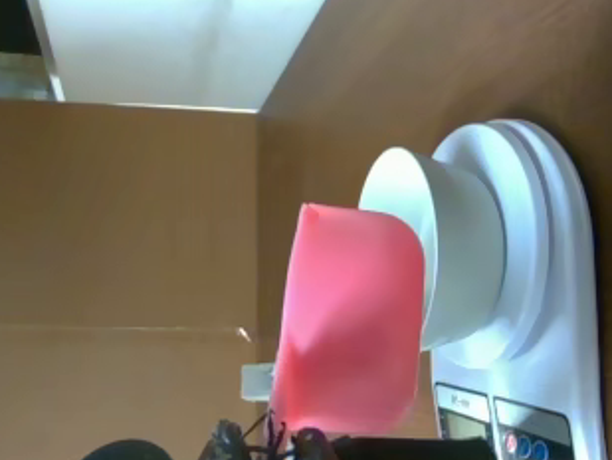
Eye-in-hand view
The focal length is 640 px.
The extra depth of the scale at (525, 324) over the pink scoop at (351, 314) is twenty-two centimetres.
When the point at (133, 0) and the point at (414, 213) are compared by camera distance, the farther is the point at (133, 0).
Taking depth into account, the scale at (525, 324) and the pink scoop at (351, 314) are twenty-five centimetres apart.
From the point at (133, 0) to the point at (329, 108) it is thirty centimetres.
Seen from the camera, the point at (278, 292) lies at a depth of one hundred two centimetres.
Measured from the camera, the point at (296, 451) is eight centimetres away.
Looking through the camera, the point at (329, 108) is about seventy-nine centimetres away.
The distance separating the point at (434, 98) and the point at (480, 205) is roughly twenty centimetres.
